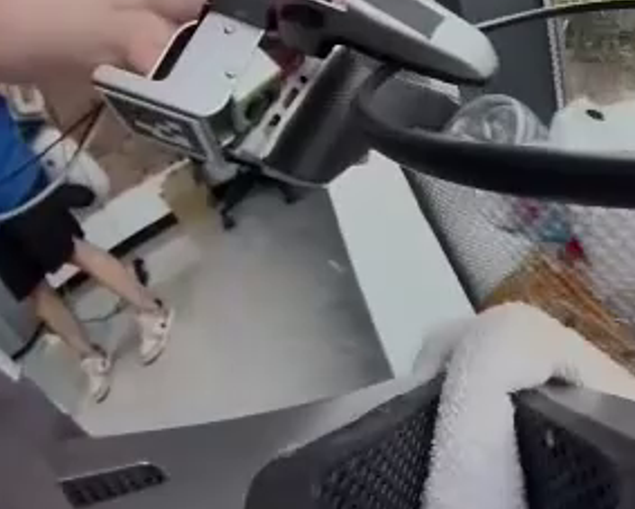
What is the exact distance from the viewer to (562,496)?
59 mm

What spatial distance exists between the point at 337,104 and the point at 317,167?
3.4 centimetres

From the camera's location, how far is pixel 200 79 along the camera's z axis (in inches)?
5.18

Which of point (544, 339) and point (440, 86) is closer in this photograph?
point (544, 339)

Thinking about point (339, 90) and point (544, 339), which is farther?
point (339, 90)

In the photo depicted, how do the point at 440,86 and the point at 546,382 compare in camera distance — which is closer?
the point at 546,382

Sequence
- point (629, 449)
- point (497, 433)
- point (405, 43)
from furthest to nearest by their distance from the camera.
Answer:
point (405, 43)
point (497, 433)
point (629, 449)

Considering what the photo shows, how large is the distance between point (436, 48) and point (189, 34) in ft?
0.36

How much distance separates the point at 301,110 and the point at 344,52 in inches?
1.35

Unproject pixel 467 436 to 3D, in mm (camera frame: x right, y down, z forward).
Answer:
(36, 51, 82)

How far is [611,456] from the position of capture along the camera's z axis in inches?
1.80

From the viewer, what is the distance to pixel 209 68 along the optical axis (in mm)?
132

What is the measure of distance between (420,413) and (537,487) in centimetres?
3.8

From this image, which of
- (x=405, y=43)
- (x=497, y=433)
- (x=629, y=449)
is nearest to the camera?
(x=629, y=449)

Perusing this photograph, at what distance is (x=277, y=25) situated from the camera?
0.462ft

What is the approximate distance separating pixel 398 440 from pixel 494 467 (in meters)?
0.03

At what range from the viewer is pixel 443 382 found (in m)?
0.10

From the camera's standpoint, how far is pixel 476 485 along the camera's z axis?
7.6 cm

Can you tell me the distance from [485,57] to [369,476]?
0.16m

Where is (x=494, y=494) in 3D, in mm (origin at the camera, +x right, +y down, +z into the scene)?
(40, 66, 74)

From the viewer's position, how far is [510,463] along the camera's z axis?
76mm

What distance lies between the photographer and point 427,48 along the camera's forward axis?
4.83 inches

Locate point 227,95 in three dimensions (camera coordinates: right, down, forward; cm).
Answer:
(-3.8, -6.0, 13.2)
